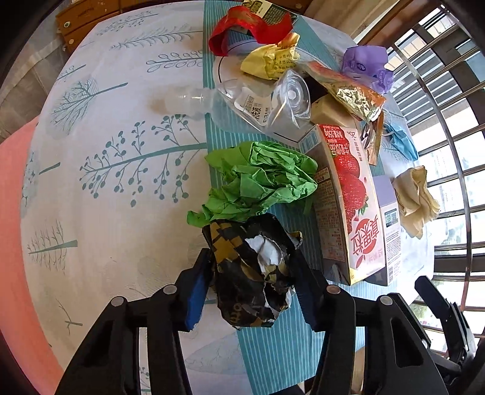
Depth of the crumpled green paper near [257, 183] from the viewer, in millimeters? 111 mm.
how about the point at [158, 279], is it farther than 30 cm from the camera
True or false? False.
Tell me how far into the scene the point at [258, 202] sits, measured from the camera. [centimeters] 11.2 cm.
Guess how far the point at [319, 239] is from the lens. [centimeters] 15.8 cm.
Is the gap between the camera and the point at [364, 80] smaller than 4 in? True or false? False.
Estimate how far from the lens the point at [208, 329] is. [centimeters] 12.9 cm.
